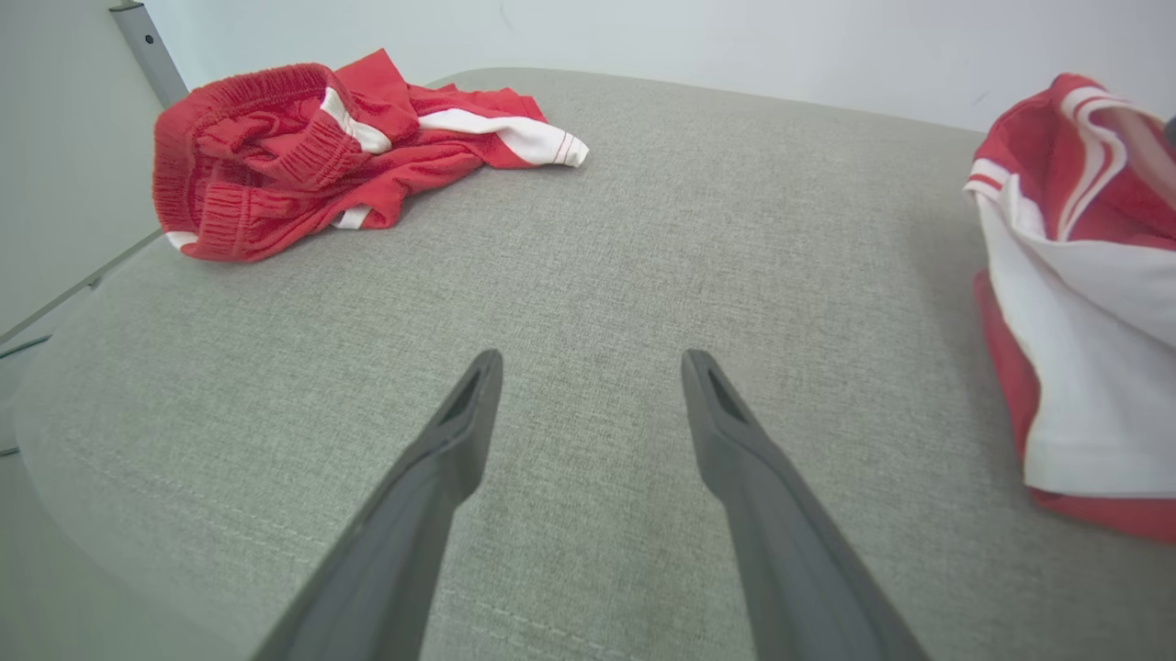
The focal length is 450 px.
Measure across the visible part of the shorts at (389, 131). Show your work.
Actual span ≈ 22.7 cm
Edge pixels: (152, 192), (527, 96)
Span in pixels = √((527 - 152)² + (192 - 96)²) = 387 px
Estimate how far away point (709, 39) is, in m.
0.522
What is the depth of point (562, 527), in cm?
14.9
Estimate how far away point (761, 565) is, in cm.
6.6
